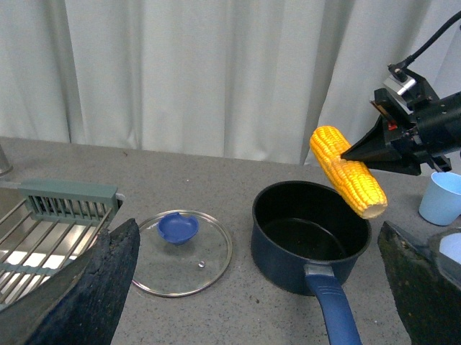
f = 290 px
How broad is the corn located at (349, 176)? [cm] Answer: 4.2 cm
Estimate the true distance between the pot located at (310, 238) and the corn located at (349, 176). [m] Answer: 0.184 m
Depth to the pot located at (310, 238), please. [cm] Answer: 48.9 cm
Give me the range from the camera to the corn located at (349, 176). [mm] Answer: 339 mm
